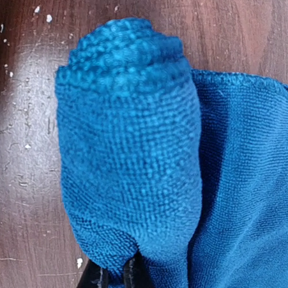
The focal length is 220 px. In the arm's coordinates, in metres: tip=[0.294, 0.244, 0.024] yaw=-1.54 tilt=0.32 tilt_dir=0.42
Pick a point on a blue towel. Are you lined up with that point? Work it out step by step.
Blue towel: at (129, 143)
Going straight down, the gripper lands at: (116, 251)
Gap right in the picture ≈ 0.009 m
Gap up in the picture ≈ 0.057 m
Picture right, in the arm's axes = (cos(yaw), sin(yaw)) = (cos(-1.54), sin(-1.54)) = (0.031, -1.000)
Picture up, in the arm's axes = (-sin(yaw), cos(yaw)) = (1.000, 0.031)
Move = gap right × picture right + gap up × picture up = 0.009 × (0.031, -1.000) + 0.057 × (1.000, 0.031) = (0.057, -0.007) m
Goal = tip + move = (0.294, 0.244) + (0.057, -0.007) = (0.351, 0.237) m
Length of the move = √(0.057² + (-0.007)²) = 0.057 m
Lined up (within 0.02 m)? 0.057 ≥ 0.02, so no
